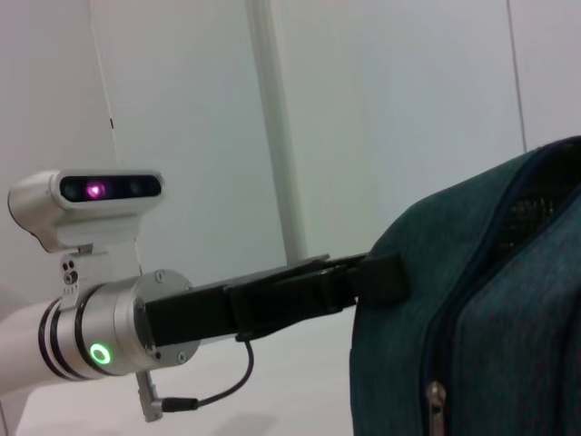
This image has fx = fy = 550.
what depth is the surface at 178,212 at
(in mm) 1118 millimeters from the camera.
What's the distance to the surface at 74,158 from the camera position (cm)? It's 112.4 centimeters away.
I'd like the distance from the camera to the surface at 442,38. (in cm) Looks like 66.0 centimeters.
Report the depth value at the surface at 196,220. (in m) It's 1.123 meters away.
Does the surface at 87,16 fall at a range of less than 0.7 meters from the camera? No.
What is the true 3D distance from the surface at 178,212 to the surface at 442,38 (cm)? Best guess: 64.9 centimeters.
